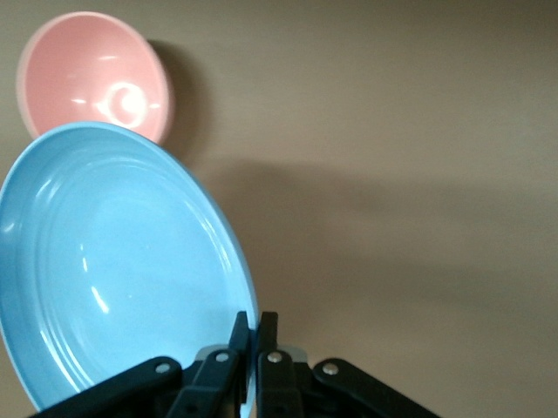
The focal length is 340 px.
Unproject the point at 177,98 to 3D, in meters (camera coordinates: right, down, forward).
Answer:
(-0.104, -0.112, 0.337)

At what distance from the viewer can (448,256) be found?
1.096 feet

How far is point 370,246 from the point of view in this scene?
340mm

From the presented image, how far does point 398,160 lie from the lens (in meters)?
0.321

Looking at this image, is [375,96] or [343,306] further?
[343,306]

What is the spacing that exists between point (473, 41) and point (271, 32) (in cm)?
18.1

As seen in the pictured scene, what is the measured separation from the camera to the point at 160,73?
27.6cm

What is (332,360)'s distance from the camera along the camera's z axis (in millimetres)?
112

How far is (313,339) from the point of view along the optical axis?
14.48 inches

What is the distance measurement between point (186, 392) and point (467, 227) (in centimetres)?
31.5

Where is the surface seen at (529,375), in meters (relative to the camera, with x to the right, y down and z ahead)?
(0.260, 0.173, 0.350)

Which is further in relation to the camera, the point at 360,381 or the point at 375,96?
the point at 375,96

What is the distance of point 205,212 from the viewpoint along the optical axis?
18.8 cm

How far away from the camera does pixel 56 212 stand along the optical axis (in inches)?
8.86

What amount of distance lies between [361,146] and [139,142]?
211 mm

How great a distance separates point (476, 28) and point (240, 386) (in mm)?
337

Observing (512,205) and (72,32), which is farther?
(512,205)
